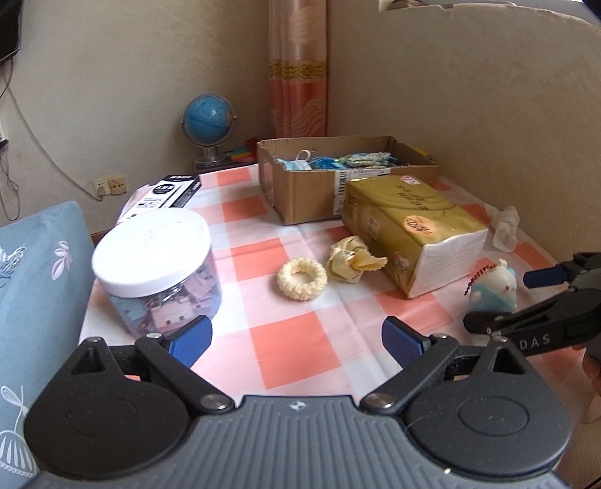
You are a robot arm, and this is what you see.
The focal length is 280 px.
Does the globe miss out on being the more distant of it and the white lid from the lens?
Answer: No.
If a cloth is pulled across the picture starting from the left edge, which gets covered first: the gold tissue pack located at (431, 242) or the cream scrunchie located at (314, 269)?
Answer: The cream scrunchie.
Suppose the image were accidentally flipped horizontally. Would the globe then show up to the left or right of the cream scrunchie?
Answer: Right.
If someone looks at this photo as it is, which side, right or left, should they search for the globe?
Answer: Left.
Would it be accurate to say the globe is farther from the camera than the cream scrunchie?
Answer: Yes.
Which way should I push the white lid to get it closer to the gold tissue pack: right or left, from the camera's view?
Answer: Right.
